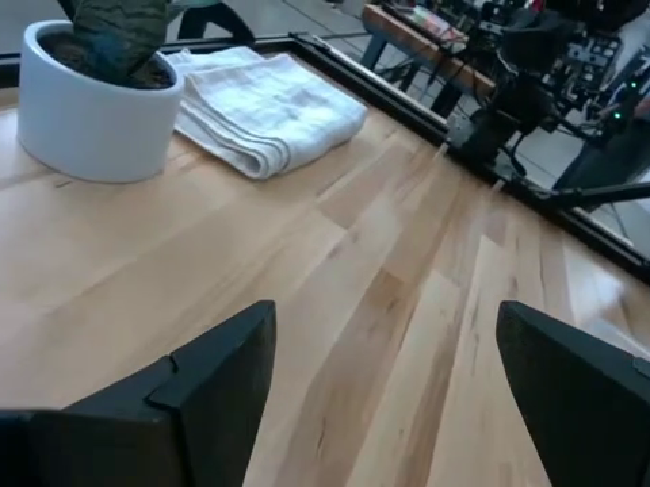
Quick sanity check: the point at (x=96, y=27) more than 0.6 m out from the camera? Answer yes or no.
no
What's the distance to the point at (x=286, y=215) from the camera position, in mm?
391 mm
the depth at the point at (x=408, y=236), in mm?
458 mm
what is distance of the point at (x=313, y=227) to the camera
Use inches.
15.5 in
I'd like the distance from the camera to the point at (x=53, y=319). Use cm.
23.5 cm
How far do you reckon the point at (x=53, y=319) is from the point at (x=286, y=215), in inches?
7.9 in
